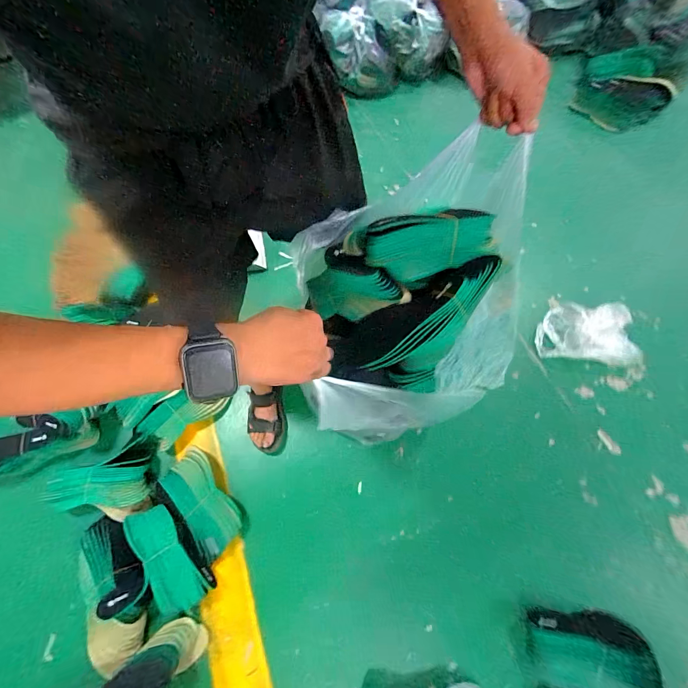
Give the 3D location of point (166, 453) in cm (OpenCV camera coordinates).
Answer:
(-54.1, 33.5, 97.6)

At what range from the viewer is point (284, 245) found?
1.258 m

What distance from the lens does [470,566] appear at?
84.0cm

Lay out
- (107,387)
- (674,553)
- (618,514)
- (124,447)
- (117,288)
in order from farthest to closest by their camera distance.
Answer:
(124,447) → (618,514) → (674,553) → (117,288) → (107,387)

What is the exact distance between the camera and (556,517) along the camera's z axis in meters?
0.912

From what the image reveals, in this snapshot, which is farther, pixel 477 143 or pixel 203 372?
pixel 477 143

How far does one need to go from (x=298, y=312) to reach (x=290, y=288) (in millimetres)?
940

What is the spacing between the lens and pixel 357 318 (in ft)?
2.056

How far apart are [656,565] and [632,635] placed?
0.163 m

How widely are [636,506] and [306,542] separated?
0.853 meters

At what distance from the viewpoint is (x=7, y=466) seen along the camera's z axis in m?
0.930

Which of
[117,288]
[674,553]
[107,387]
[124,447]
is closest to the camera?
[107,387]

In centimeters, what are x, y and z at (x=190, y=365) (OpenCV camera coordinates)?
(-11.3, 1.5, 23.5)

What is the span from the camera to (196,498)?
2.832 feet

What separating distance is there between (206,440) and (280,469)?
24.8 centimetres

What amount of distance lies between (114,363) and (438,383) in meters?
0.457

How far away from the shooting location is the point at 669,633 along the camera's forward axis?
722 millimetres

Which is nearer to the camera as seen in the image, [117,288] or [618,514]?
[117,288]

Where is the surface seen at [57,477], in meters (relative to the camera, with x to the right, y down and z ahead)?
(-0.857, 0.400, 0.958)

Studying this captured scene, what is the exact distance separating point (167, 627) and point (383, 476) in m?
0.652

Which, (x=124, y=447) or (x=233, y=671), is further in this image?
(x=124, y=447)

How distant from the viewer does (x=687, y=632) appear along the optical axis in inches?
27.59

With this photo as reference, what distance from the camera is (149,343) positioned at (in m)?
0.229
